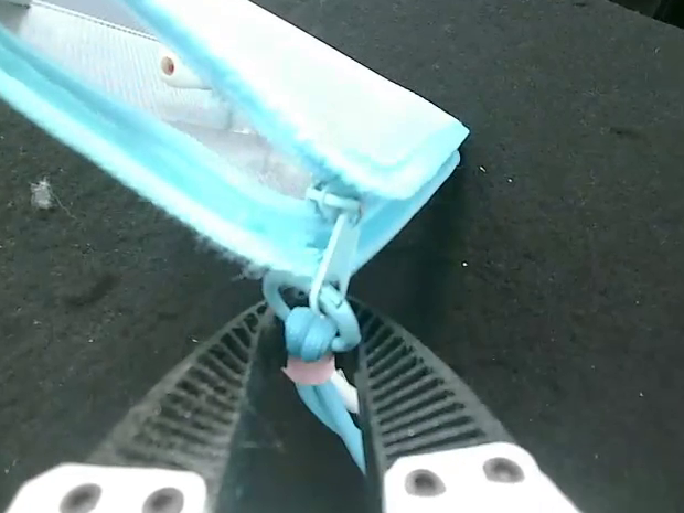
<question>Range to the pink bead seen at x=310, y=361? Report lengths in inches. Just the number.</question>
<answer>4.7</answer>
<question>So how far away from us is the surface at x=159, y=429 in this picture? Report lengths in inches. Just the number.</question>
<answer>3.4</answer>
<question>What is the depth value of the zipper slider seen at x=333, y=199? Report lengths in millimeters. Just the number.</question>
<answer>107</answer>
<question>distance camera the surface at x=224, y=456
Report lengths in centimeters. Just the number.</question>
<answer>8.5</answer>
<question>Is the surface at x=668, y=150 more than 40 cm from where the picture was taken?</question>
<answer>No.</answer>
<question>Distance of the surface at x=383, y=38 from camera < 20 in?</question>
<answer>Yes.</answer>
